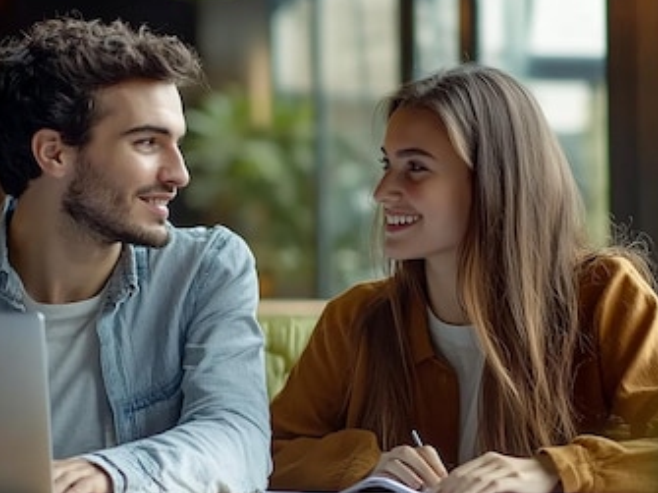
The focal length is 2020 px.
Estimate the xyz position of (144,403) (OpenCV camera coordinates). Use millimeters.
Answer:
(-248, 212, 2713)

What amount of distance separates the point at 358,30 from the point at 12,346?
718cm

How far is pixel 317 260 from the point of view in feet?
31.4

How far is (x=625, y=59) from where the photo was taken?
3862mm

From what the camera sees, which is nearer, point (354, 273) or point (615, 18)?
point (615, 18)

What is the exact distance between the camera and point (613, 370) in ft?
9.28

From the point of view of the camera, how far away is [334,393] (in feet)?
9.71

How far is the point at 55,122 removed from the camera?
2984 millimetres

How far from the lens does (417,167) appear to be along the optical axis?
3.04 meters

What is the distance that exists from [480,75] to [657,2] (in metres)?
0.85

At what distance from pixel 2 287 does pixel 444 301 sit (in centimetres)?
66

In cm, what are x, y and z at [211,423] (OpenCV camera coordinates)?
(-15, 22, 256)

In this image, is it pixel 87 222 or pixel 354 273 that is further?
pixel 354 273

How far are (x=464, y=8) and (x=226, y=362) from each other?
9.55ft

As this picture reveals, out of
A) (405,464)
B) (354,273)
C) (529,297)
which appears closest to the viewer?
(405,464)

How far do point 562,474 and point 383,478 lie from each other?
312 mm

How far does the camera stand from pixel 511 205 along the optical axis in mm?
2995

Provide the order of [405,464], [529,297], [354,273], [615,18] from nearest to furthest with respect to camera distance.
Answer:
[405,464] → [529,297] → [615,18] → [354,273]

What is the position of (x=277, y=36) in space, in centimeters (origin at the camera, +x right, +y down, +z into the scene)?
(-26, -107, 1033)

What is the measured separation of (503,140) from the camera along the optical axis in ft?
9.98

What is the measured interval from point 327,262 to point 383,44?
3.66ft

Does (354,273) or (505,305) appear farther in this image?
(354,273)

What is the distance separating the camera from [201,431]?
2.51 metres
